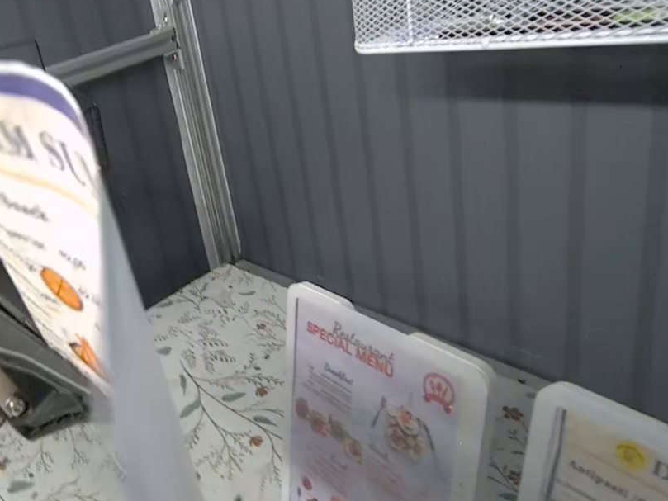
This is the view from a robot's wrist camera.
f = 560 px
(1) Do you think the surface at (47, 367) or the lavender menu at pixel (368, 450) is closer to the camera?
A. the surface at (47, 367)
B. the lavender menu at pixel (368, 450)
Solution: A
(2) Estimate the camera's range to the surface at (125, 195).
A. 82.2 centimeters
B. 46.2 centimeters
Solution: A
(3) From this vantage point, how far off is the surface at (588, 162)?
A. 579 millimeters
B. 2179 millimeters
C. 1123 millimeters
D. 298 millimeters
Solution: A
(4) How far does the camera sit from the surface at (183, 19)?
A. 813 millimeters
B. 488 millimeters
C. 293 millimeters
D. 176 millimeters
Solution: A
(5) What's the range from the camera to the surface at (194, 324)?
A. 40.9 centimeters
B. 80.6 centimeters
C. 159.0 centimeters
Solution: B
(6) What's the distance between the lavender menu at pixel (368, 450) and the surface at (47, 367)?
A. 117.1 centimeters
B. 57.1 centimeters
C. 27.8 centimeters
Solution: C
